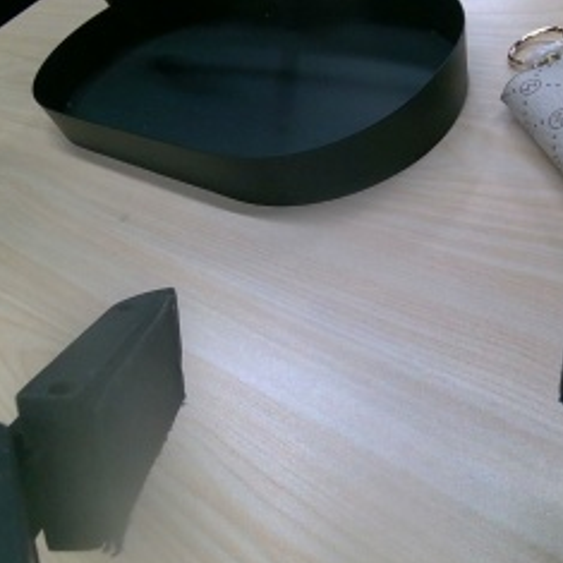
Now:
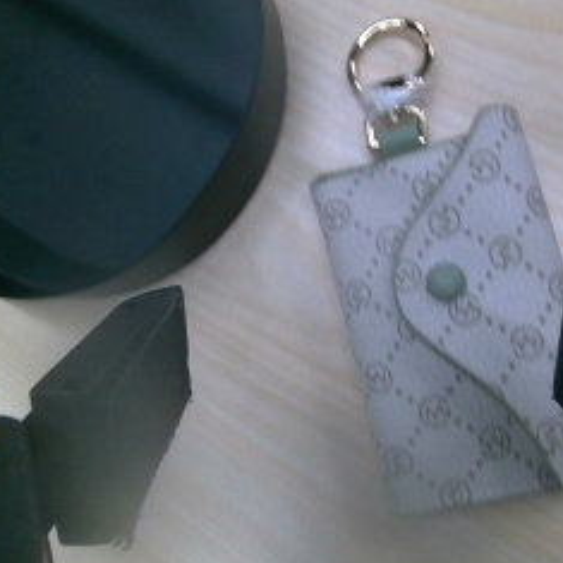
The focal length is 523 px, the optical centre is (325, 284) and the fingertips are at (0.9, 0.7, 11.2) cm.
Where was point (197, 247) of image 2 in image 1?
[410, 159]
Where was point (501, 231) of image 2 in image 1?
out of view
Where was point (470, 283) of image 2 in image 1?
out of view
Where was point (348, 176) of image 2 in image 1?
[532, 70]
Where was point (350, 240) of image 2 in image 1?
[546, 93]
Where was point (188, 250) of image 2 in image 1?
[400, 158]
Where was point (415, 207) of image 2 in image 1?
out of view
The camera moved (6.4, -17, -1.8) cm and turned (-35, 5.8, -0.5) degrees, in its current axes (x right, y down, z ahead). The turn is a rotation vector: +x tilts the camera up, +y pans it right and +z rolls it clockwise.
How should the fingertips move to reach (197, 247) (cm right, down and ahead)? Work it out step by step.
Match in image 1: (410, 159)
Lens distortion: small
With the camera's turn undone = (410, 159) rotated by (35, -5.8, 0.5) degrees = (384, -299)
Parallax in y = -299 − 247 = -546 px
Pixels from centre = -299 − 284 = -583 px
Depth = (focal length × move down − pixels from centre × move ahead) / parallax = (523 × (-17) − (-583) × (-1.8)) / (-546) = (-8891 − 1049.4) / (-546) = -9940.4 / (-546) = 18.2 cm
Right of the camera = (x − centre x) × depth / focal length = (197 − 325) × 18.2 / 523 = -4.5 cm
Down from the camera = (y − centre y) × depth / focal length = (247 − 284) × 18.2 / 523 = -1.3 cm
Offset = (right, down, depth) − fingertips = (-4.5, -1.3, 18.2) − (0.9, 0.7, 11.2) = (-5.4, -2.0, 7.0) cm
Between the fingers? no
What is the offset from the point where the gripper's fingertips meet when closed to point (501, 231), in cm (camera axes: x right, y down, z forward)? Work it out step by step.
Match in image 1: out of view, so can't triangulate
Depth by eye ≈ 13.9 cm
Right of the camera = (x − centre x) × depth / focal length = (501 − 325) × 13.9 / 523 = 4.7 cm
Down from the camera = (y − centre y) × depth / focal length = (231 − 284) × 13.9 / 523 = -1.4 cm
Offset = (right, down, depth) − fingertips = (4.7, -1.4, 13.9) − (0.9, 0.7, 11.2) = (3.8, -2.1, 2.7) cm
Between the fingers? no
